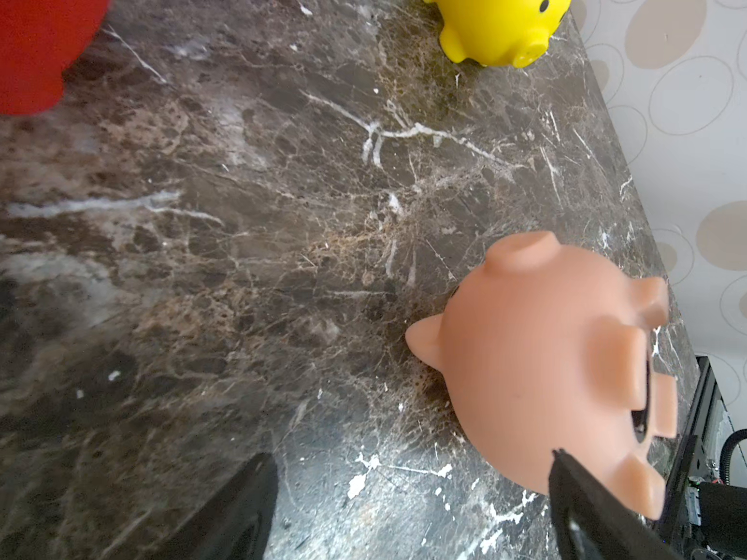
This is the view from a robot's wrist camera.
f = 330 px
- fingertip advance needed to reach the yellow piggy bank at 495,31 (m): 0.244
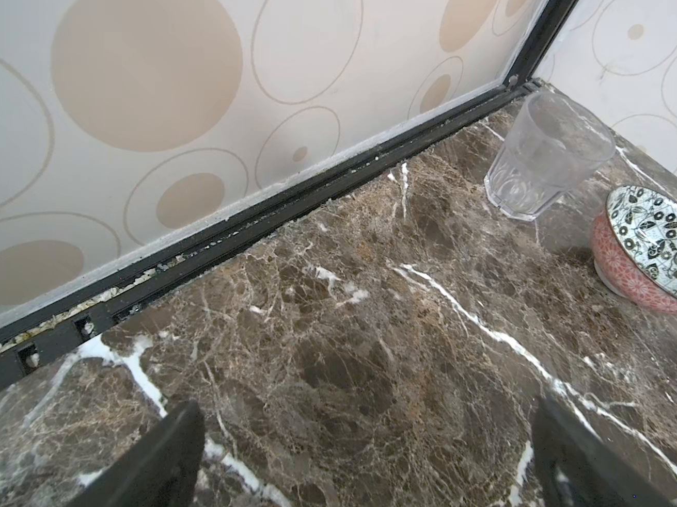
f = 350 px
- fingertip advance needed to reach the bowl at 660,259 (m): 0.224
